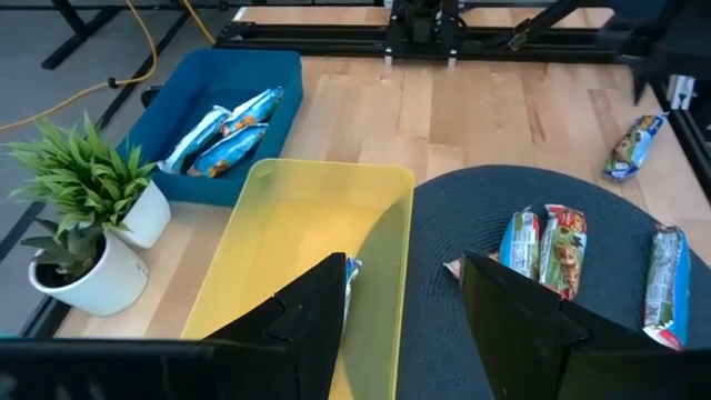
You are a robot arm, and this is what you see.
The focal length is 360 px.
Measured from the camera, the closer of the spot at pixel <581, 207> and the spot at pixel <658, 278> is the spot at pixel <658, 278>.
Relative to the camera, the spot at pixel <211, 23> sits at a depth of 2489 millimetres.
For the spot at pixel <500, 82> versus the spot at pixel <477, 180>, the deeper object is the spot at pixel <500, 82>.
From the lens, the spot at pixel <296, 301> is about 71 millimetres away.
